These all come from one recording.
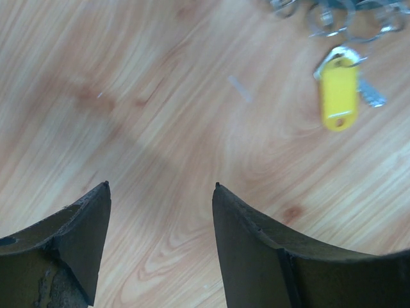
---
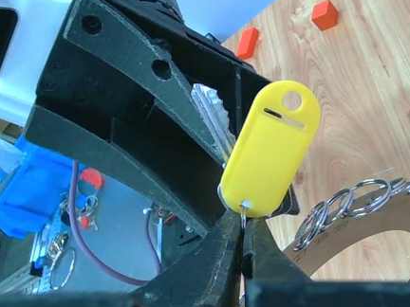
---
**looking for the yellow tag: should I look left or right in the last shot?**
right

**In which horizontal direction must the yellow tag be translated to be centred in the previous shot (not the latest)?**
left

